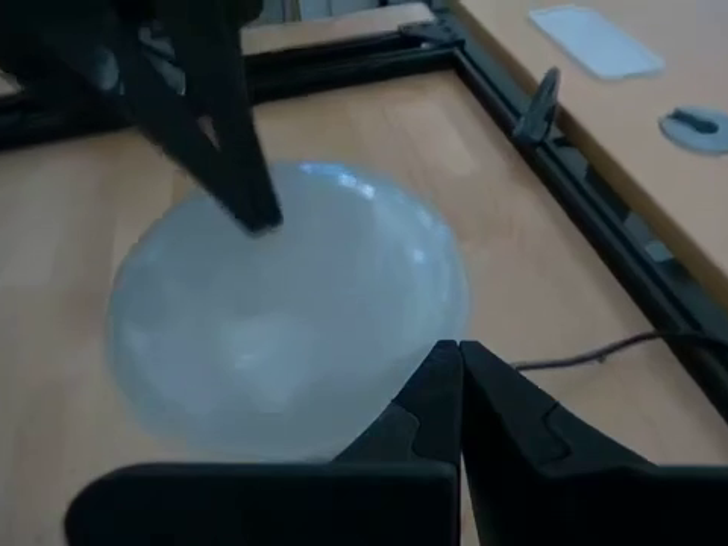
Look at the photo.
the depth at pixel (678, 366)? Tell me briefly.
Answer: The distance from the camera to pixel (678, 366) is 27.8 centimetres.
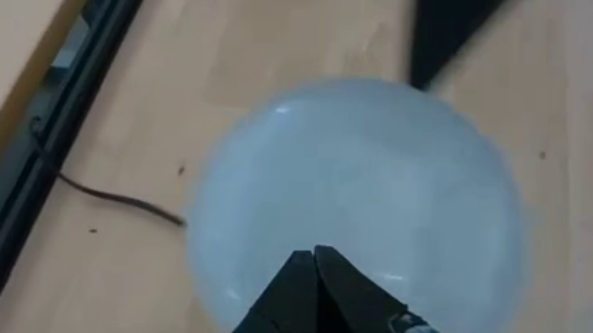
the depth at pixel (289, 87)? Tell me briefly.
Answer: The distance from the camera to pixel (289, 87) is 36.1 centimetres.
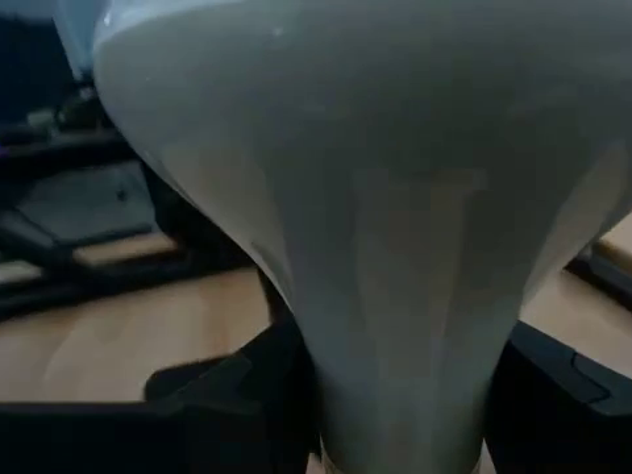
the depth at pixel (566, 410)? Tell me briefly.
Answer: The distance from the camera to pixel (566, 410) is 5.9 centimetres.
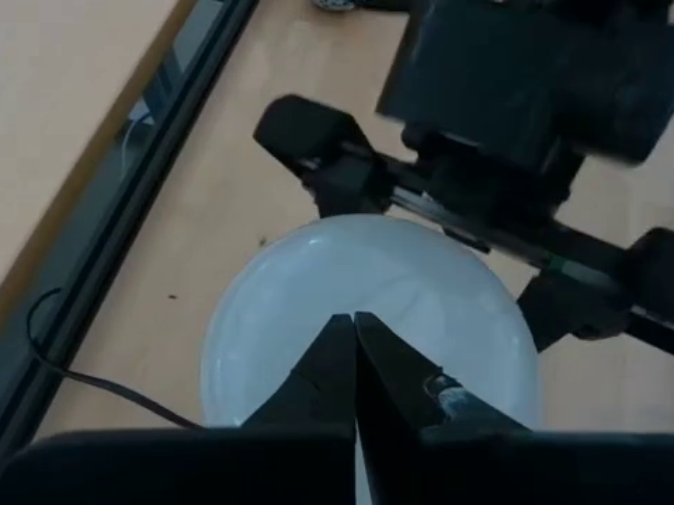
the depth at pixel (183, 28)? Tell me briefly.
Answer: The distance from the camera to pixel (183, 28) is 44.3 centimetres.
